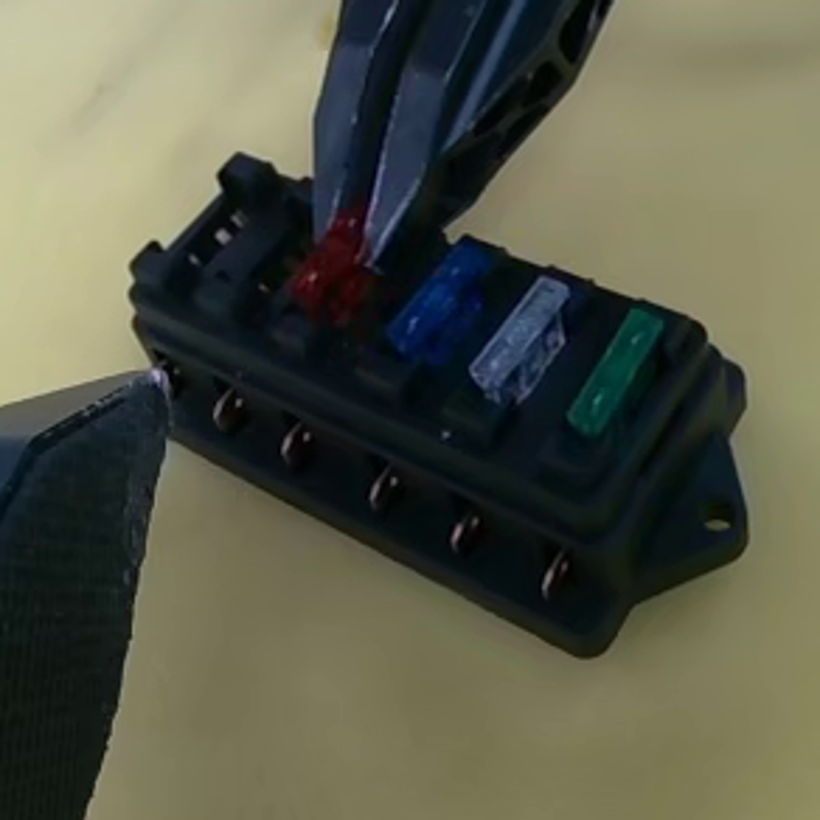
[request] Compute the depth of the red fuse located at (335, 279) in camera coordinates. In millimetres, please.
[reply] around 161 millimetres
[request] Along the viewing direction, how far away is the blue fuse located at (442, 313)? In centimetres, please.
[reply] around 15 centimetres
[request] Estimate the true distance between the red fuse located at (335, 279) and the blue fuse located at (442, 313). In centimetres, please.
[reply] around 2 centimetres
